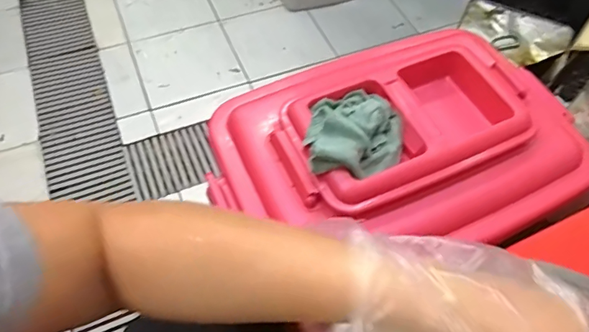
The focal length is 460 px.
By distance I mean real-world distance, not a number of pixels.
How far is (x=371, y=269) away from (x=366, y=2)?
4.970ft

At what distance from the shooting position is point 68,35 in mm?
1511

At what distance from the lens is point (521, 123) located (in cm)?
55.3

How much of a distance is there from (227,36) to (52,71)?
53.7 centimetres

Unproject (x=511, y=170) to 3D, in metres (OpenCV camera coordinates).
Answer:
(0.263, 0.005, 0.561)

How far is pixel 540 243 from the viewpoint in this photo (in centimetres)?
53.6

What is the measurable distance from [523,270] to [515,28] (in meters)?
0.925

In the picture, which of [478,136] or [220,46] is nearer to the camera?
[478,136]

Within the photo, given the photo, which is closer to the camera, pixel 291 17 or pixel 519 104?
pixel 519 104

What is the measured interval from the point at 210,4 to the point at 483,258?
1.496 m

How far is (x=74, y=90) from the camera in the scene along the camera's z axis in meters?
1.351

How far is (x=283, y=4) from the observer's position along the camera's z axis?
1648 millimetres

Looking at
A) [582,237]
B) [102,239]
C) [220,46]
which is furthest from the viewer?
[220,46]

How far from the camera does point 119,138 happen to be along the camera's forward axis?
1.258m

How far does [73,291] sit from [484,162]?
0.461 meters

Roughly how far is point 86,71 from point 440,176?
1221 mm

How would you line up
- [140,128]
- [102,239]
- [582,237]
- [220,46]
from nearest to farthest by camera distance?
[102,239], [582,237], [140,128], [220,46]

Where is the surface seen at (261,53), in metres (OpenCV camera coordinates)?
(-0.104, -0.354, 1.453)

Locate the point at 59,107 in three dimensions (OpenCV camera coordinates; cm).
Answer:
(-67.6, -16.9, 133.4)

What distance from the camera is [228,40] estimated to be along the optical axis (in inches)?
57.68

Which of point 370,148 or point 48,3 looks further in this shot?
point 48,3

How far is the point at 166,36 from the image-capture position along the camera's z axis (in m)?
1.492

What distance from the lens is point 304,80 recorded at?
63.6cm
